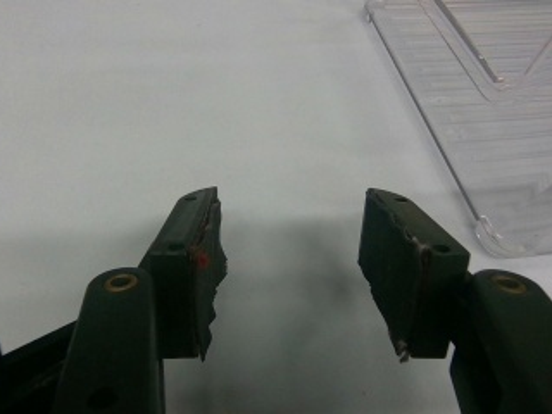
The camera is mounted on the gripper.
Input: Guess how far the surface at column 16, row 106 is from the lens. (Unit: mm) Digits only.
Output: 150
Input: Now determine: the surface at column 307, row 378 or the surface at column 452, row 192, which is farther from the camera?
Output: surface at column 452, row 192
Input: Is the surface at column 466, row 204 or the surface at column 163, row 35 the nearer one?
Output: surface at column 466, row 204
Input: Length of the straight line joining the surface at column 452, row 192 and the surface at column 321, row 85 in mm? Digits only.
Output: 73
